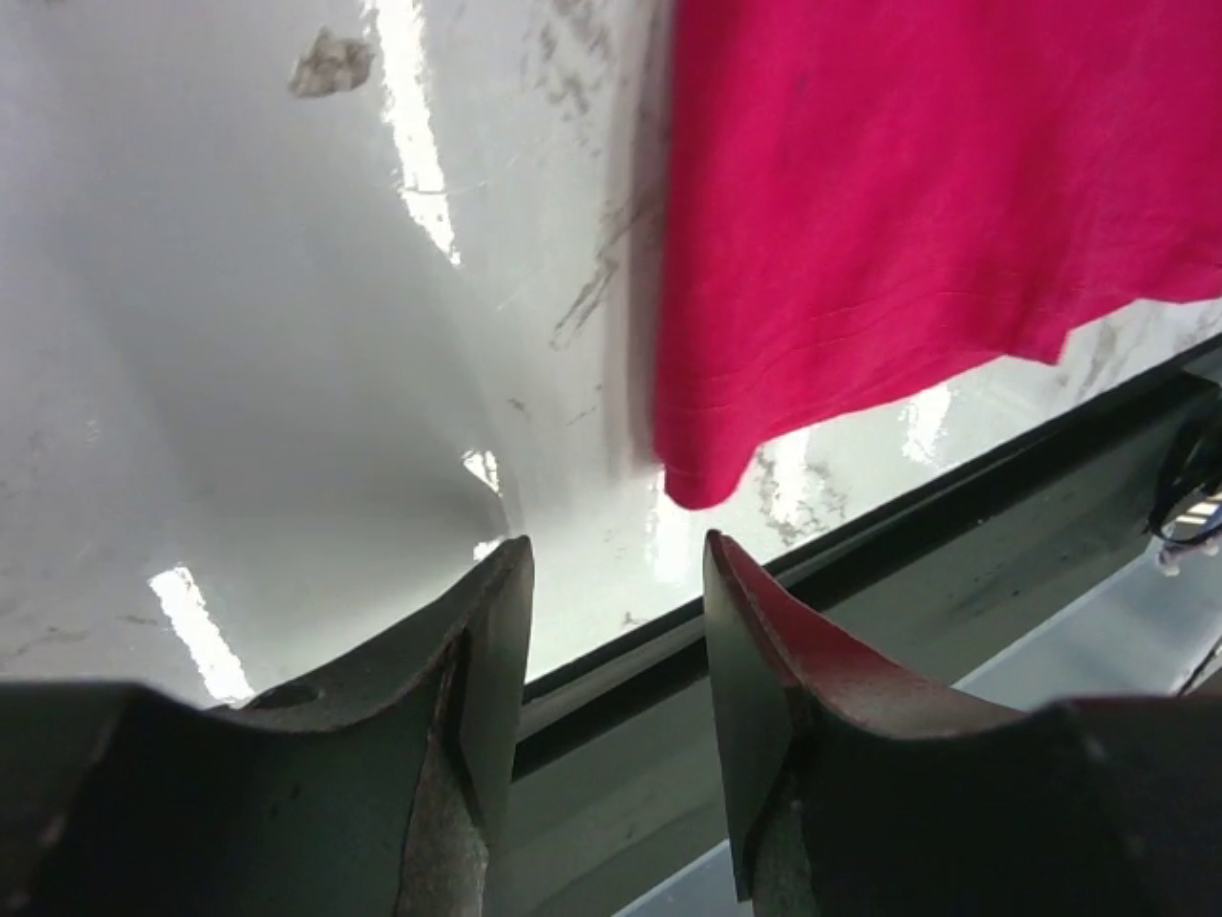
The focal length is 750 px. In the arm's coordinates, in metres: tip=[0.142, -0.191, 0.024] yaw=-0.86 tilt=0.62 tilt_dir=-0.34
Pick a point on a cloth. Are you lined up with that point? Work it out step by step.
Cloth: at (927, 186)
Spot straight below the gripper: (574, 513)
Error right in the image ≈ 0.081 m
Error up in the image ≈ 0.060 m
Image right, in the arm's axes = (cos(yaw), sin(yaw)) = (cos(-0.86), sin(-0.86)) = (0.652, -0.758)
Image up, in the arm's axes = (-sin(yaw), cos(yaw)) = (0.758, 0.652)
Move = error right × image right + error up × image up = 0.081 × (0.652, -0.758) + 0.060 × (0.758, 0.652) = (0.098, -0.022) m
New position = tip + move = (0.142, -0.191) + (0.098, -0.022) = (0.240, -0.213) m
Distance to move = √(0.098² + (-0.022)²) = 0.100 m
Lined up (within 0.02 m)? 0.100 ≥ 0.02, so no
